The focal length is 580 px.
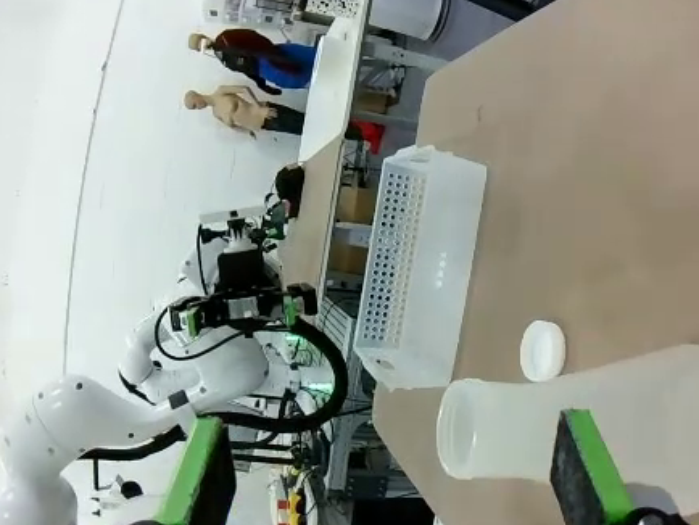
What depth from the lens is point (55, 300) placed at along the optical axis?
12.915 feet

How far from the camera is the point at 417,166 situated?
793 millimetres

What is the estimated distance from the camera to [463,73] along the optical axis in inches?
30.36

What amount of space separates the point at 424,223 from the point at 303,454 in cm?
172.3

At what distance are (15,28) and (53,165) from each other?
1.11 m

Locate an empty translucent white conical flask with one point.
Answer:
[611, 422]

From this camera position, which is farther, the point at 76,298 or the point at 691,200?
the point at 76,298

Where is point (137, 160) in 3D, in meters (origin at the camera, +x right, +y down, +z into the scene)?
(-1.512, -0.728, 3.935)

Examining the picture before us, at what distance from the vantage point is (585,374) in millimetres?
279

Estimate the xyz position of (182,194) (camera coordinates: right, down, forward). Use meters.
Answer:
(-1.188, -0.487, 4.023)

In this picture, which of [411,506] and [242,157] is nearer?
[411,506]

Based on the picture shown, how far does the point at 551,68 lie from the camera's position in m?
0.54

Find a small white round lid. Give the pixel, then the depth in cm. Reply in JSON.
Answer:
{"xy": [543, 350], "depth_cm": 48.0}

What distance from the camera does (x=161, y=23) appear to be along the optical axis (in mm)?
3846

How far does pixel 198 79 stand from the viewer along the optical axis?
395.3 cm

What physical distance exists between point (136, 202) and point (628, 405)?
4100 millimetres

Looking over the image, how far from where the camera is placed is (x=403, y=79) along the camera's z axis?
3921 mm

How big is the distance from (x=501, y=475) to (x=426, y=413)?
0.50m

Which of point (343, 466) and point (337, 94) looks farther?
point (343, 466)
